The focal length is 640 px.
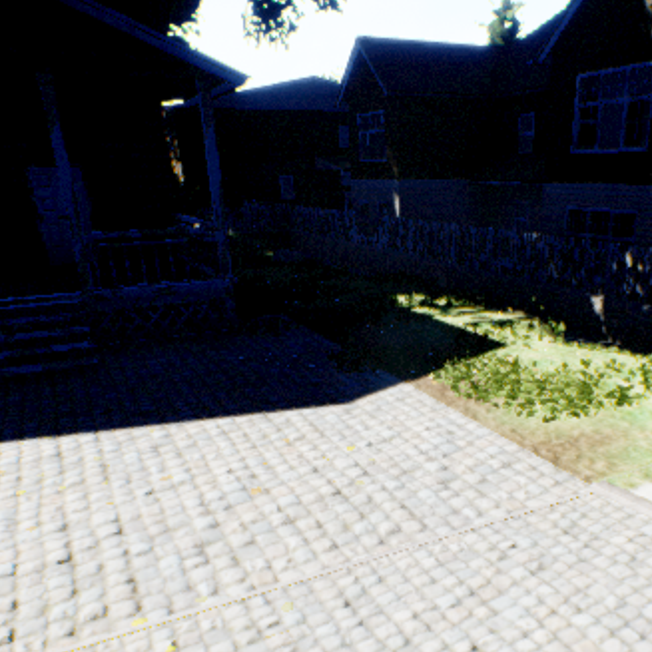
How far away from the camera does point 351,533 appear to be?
5.53 meters

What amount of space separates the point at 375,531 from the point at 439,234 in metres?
17.9

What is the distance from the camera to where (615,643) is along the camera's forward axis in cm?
378

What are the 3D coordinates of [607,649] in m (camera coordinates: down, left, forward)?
(2.12, -1.86, 3.73)

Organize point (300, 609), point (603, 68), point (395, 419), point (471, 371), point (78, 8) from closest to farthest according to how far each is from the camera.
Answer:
1. point (300, 609)
2. point (395, 419)
3. point (471, 371)
4. point (78, 8)
5. point (603, 68)

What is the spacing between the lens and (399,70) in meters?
29.9

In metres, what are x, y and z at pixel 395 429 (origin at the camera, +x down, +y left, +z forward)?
(1.33, -0.90, 7.90)

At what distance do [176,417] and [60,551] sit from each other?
326 cm

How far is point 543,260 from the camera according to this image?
17.6 metres

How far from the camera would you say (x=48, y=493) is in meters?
6.74

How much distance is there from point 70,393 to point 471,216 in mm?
24905

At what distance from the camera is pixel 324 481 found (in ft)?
21.6

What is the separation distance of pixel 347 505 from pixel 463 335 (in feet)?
23.0

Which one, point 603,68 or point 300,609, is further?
point 603,68

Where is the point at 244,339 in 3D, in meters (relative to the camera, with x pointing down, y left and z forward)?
(0.38, 1.53, 12.86)

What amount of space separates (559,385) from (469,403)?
1.51 meters

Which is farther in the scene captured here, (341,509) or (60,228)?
(60,228)

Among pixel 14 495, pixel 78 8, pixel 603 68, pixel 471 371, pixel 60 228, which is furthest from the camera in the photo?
pixel 603 68

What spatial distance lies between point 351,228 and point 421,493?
77.8 feet

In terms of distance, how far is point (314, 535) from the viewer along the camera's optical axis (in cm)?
554

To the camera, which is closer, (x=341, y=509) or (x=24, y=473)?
(x=341, y=509)

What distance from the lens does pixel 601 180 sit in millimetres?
18590

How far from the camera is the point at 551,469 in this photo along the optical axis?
652cm
